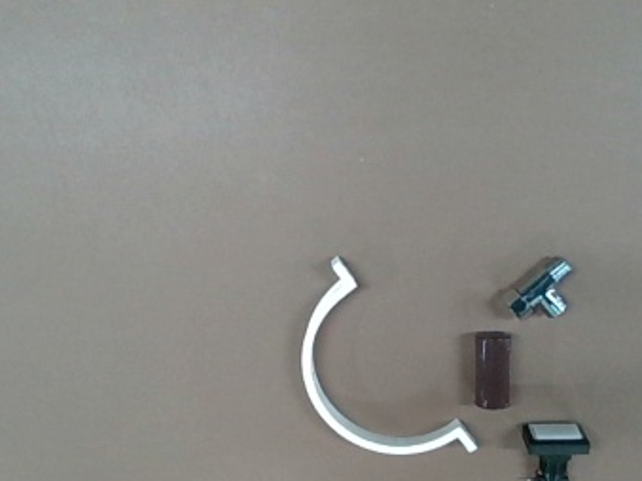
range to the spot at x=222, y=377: 64 cm
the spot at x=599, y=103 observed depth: 59 cm
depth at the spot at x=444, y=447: 63 cm
